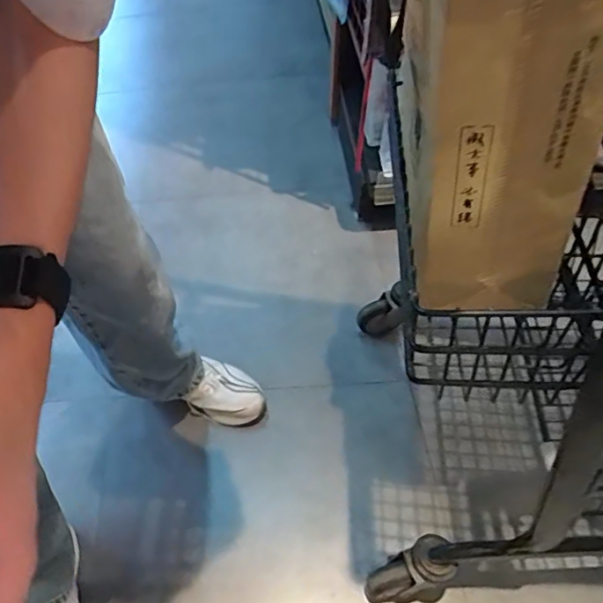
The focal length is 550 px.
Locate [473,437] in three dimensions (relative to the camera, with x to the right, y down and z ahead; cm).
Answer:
(30.7, 24.7, 108.5)

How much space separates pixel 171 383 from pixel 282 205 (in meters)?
0.652

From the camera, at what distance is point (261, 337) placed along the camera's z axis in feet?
3.921

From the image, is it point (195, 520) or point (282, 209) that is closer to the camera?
point (195, 520)

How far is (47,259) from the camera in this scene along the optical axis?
0.271m

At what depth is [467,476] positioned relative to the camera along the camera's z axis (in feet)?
3.434

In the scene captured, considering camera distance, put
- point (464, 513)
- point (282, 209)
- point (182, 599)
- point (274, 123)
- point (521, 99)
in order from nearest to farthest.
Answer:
point (521, 99)
point (182, 599)
point (464, 513)
point (282, 209)
point (274, 123)

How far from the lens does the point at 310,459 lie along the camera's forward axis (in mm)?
1052

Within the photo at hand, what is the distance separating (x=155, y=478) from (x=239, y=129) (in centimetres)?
114.3

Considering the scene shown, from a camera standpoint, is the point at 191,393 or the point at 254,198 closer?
the point at 191,393

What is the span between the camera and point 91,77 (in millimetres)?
335

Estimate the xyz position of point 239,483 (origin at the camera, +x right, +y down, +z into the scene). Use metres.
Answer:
(-0.119, 0.335, 1.032)

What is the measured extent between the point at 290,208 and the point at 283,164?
224 mm

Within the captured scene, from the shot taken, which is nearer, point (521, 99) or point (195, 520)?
point (521, 99)

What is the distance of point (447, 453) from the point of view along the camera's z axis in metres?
1.065

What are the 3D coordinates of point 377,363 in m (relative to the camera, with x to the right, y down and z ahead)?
(0.152, 0.126, 1.197)

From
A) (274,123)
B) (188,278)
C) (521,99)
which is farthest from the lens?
(274,123)

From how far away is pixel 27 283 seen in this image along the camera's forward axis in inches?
10.51

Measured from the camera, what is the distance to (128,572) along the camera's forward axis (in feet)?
2.930

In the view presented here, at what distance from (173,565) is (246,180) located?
990 mm

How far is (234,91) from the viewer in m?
1.906

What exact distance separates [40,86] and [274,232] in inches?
43.56

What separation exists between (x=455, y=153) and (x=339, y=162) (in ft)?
3.831
